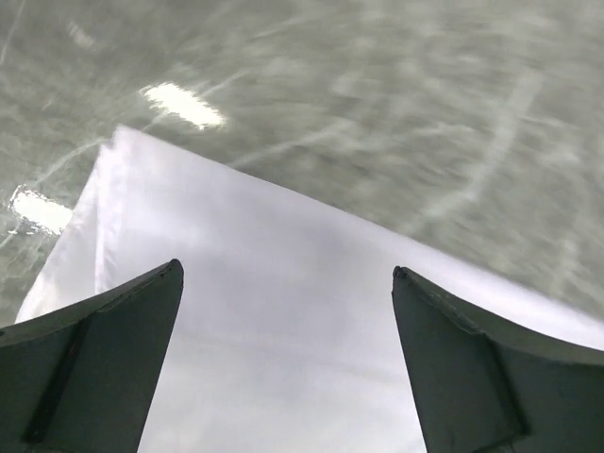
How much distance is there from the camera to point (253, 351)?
0.822 feet

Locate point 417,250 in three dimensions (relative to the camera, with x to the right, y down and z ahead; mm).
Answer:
(84, 16, 266)

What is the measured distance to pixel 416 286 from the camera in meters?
0.121

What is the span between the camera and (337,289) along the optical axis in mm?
256

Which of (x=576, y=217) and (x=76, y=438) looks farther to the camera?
(x=576, y=217)

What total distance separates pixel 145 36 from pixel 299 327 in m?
0.199

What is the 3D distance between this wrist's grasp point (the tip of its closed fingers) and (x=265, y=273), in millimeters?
93

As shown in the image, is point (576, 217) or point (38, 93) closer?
point (38, 93)

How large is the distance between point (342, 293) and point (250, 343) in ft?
0.233

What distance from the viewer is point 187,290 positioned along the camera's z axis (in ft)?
0.755

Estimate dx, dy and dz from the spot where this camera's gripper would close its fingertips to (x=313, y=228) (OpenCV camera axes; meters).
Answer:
(0.014, -0.018, 0.093)

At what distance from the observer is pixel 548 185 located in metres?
0.283

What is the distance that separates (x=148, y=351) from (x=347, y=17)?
210mm

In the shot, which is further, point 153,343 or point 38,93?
point 38,93

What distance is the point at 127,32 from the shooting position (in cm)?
19.4

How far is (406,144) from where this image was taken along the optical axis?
0.809 feet

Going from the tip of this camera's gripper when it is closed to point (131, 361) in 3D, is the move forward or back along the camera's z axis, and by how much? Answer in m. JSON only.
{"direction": "back", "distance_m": 0.042}

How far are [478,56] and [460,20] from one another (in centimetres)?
2.6

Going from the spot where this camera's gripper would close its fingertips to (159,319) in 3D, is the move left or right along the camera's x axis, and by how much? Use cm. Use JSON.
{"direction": "left", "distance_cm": 4.3}

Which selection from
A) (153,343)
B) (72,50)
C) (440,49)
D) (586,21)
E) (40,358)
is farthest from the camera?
(586,21)

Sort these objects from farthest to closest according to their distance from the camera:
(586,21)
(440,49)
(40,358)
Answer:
(586,21) > (440,49) > (40,358)

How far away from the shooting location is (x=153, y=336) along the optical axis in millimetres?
122

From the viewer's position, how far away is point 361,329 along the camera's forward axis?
0.268m

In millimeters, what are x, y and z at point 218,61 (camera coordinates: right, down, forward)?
(-46, -94, 208)

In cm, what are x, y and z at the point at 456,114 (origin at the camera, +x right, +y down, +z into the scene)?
(10.6, -7.8, 25.1)

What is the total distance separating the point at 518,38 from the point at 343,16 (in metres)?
0.128

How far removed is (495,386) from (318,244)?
0.584 feet
